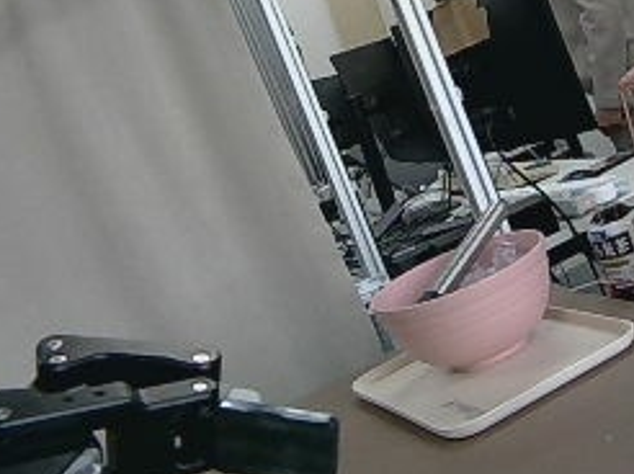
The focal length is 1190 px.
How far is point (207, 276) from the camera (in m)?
1.946
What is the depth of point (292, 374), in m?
1.968
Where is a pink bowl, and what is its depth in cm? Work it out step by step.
Location: (472, 325)
Edges: (392, 335), (547, 279)
Size in the image = √((547 - 392)² + (335 - 279)²) = 165 px
Real size ≈ 16.9 cm
Depth = focal length · real size / size in the image = 1190 · 16.9 / 165 = 121.9 cm
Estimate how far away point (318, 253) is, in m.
2.012
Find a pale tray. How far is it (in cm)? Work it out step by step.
Location: (449, 403)
Edges: (390, 409), (633, 332)
Size in the image = √((633 - 390)² + (409 - 332)²) = 255 px
Real size ≈ 26.1 cm
Depth = focal length · real size / size in the image = 1190 · 26.1 / 255 = 121.8 cm
